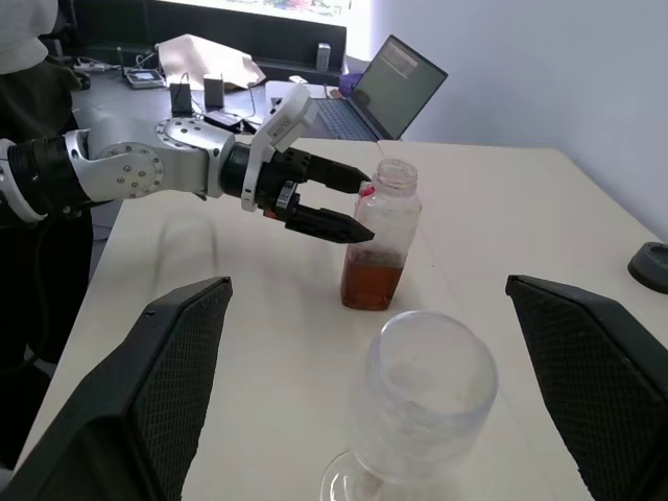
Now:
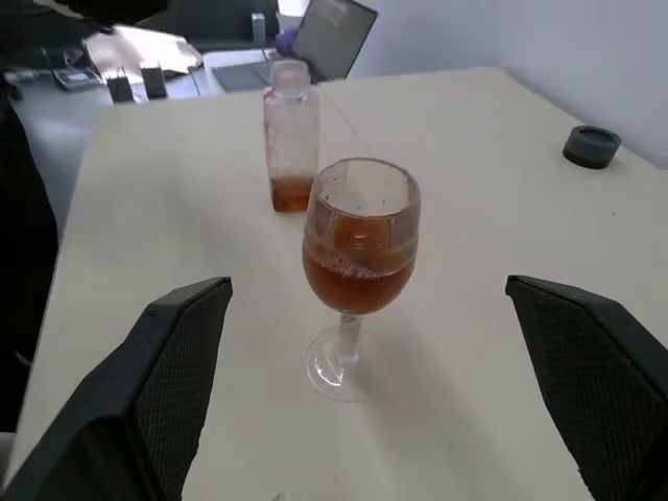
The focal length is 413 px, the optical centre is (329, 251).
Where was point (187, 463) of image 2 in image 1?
on the gripper
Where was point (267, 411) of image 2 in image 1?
out of view
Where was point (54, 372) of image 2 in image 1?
hidden
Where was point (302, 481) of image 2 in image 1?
out of view
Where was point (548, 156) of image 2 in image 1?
[612, 268]
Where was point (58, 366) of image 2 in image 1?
hidden
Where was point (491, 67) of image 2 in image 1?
[556, 151]
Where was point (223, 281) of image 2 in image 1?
on the gripper
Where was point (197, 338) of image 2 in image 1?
on the gripper
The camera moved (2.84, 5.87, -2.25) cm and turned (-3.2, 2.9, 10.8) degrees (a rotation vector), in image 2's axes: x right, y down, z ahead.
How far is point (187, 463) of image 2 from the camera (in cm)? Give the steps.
In image 1: it moves with the camera, so can't triangulate
Depth ≈ 7.3 cm
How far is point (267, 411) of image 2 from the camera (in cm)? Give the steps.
In image 1: out of view, so can't triangulate
Depth ≈ 30.2 cm
